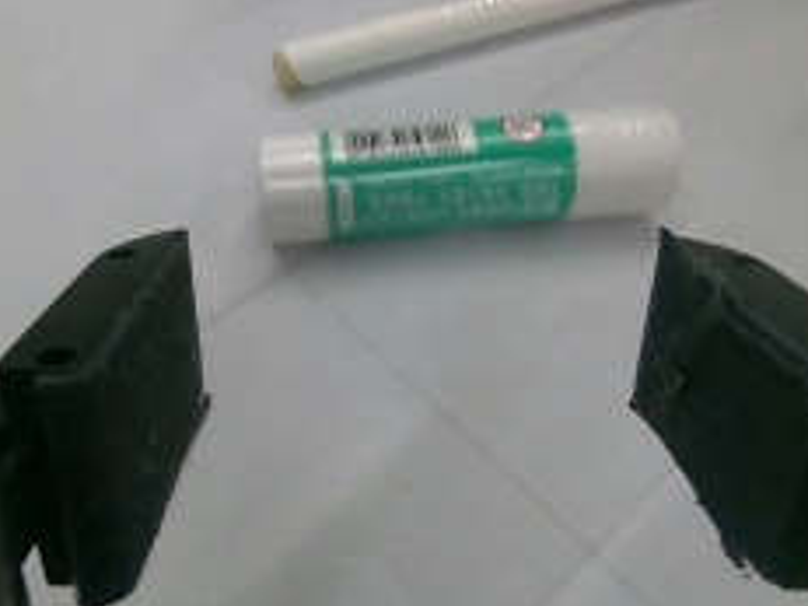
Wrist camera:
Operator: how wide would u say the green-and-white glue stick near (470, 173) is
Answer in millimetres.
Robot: About 23 millimetres.
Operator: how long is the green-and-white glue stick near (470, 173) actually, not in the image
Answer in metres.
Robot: My estimate is 0.09 metres.
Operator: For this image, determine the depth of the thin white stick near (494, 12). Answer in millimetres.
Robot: It's about 219 millimetres away.
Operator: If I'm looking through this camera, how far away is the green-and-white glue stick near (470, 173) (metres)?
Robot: The depth is 0.17 metres.
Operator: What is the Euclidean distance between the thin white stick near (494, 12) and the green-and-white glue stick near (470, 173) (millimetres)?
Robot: Around 79 millimetres, point to point.
